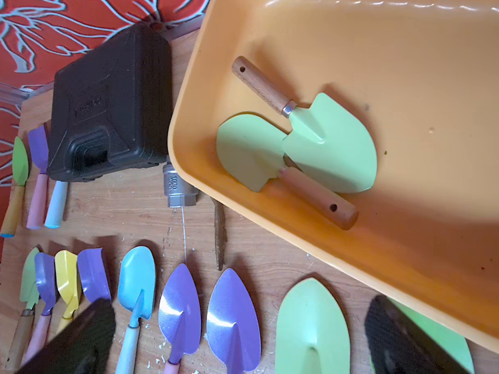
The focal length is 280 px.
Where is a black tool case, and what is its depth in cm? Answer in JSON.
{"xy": [114, 88], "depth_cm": 39.6}
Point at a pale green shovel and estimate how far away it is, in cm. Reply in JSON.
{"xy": [313, 343], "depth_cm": 26.9}
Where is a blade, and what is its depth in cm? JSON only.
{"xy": [37, 134], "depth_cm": 59.0}
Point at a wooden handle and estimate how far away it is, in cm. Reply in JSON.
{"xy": [335, 208], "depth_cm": 25.2}
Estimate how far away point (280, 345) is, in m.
0.28
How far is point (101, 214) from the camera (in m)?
0.47
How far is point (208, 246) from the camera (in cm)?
35.1
